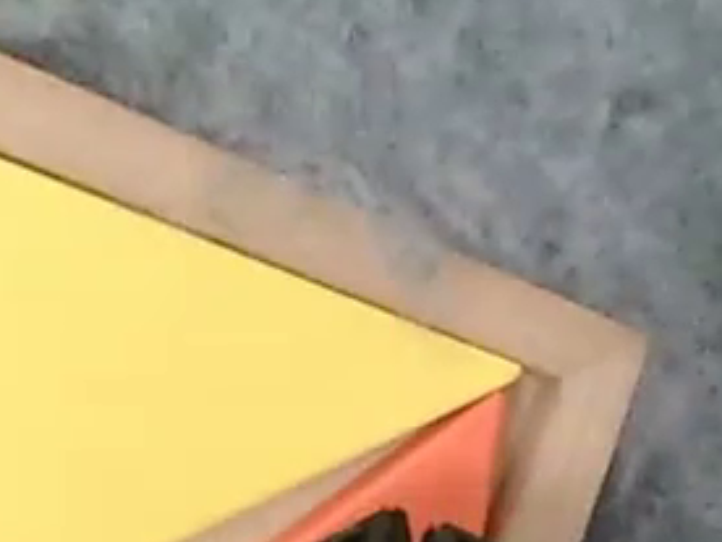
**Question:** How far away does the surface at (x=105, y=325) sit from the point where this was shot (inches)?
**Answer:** about 5.7 in

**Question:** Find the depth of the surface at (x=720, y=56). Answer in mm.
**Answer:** about 168 mm

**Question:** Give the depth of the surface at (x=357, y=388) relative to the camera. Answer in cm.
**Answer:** about 15.0 cm

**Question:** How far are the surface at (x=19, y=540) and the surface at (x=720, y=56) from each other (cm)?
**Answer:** about 11.4 cm

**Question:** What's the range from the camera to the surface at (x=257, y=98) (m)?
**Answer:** about 0.154 m

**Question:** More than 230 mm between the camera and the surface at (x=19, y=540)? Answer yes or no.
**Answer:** no

